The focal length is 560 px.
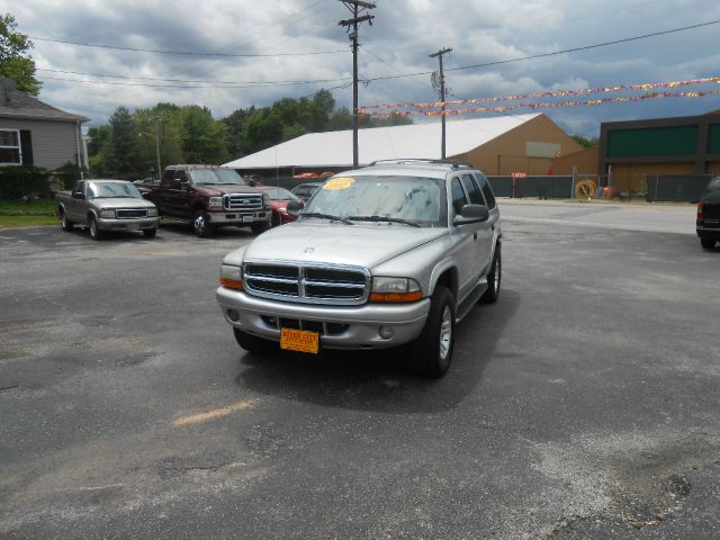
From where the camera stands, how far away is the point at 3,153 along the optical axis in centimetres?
2455

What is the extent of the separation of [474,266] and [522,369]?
1468mm

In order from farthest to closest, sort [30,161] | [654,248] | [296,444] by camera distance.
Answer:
[30,161], [654,248], [296,444]

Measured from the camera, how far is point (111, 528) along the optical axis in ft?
9.52

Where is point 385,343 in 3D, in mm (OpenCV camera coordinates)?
(197, 574, 4395)

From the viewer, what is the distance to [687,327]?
6.72 metres

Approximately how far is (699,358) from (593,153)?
46052 mm

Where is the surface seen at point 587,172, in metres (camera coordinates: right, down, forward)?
(19.44, -8.31, 48.19)

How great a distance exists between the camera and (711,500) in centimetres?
315

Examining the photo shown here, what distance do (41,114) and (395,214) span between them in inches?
995

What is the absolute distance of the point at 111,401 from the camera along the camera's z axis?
4.53 metres

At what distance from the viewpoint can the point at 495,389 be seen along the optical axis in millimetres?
4758

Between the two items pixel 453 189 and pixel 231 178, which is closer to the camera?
pixel 453 189

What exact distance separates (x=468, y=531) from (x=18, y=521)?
7.69 feet

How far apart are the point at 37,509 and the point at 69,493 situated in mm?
181

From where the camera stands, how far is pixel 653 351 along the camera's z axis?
5805 millimetres

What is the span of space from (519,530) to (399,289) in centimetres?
197

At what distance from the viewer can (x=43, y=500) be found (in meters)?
3.15

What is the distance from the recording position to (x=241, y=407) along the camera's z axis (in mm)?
4398

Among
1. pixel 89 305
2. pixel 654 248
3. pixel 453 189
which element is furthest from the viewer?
pixel 654 248

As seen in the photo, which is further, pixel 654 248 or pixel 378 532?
pixel 654 248

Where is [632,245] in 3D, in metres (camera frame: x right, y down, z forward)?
(7.30, -0.65, 15.10)

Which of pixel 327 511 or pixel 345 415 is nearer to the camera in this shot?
pixel 327 511
